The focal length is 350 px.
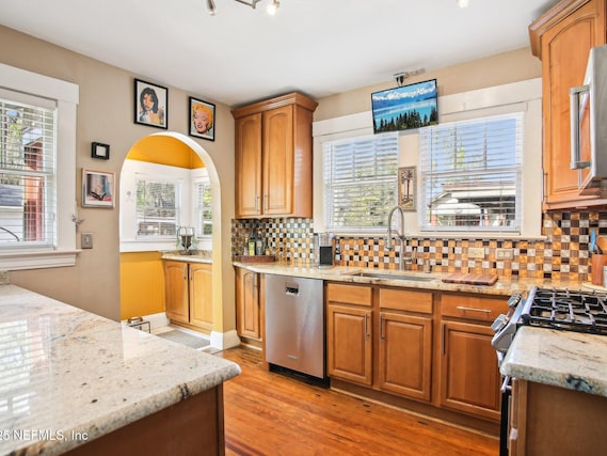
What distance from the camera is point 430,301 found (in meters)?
2.31

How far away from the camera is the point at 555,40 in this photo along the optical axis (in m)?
2.00

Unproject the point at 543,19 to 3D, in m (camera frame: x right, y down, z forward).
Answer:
(1.42, -1.23, 2.02)

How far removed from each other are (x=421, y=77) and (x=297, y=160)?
51.8 inches

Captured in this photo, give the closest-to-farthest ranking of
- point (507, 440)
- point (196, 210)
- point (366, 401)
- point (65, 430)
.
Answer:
point (65, 430), point (507, 440), point (366, 401), point (196, 210)

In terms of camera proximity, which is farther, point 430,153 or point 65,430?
point 430,153

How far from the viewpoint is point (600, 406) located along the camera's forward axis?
827 mm

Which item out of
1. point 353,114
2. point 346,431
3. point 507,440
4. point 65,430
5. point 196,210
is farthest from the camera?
point 196,210

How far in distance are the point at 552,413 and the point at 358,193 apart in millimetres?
2528

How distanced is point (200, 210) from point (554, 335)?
4476 millimetres

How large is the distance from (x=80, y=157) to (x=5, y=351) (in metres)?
1.99

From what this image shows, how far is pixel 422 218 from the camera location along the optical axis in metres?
2.89

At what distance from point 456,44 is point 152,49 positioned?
86.7 inches

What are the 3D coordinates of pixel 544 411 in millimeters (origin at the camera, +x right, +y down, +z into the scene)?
(630, 479, 896)

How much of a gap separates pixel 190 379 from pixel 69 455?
0.83 ft

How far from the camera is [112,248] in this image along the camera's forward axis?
2844mm

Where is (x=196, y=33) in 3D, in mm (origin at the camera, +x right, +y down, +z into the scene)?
(-714, -1303, 2355)

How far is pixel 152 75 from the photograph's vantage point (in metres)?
3.02

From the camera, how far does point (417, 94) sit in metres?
2.85

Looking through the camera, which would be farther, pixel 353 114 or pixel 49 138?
pixel 353 114

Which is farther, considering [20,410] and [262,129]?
[262,129]

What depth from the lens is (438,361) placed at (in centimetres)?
227

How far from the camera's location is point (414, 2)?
6.60 ft
